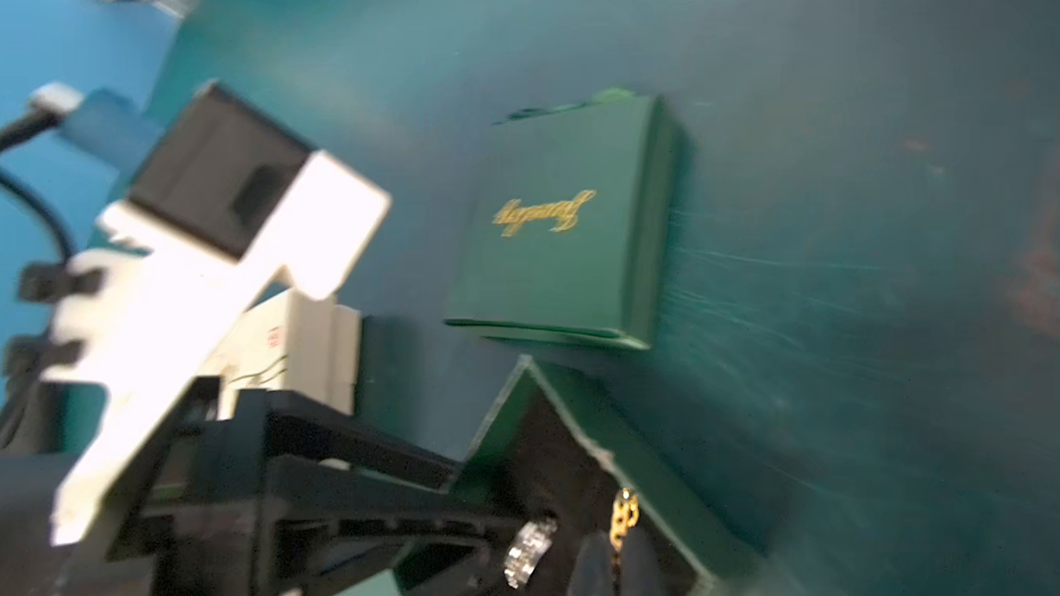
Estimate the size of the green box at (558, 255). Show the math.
Real size: about 8.7 cm
Edges: (547, 341), (580, 107)
Size in the image = sqrt((580 - 547)^2 + (341 - 107)^2) = 236 px
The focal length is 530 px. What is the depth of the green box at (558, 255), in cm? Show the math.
Distance = focal length * real size / size in the image = 530 * 8.7 / 236 = 19.5 cm
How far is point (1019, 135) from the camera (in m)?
0.145
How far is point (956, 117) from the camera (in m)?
0.155
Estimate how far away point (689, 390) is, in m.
0.172
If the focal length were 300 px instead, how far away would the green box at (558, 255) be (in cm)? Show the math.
Distance = focal length * real size / size in the image = 300 * 8.7 / 236 = 11.1 cm
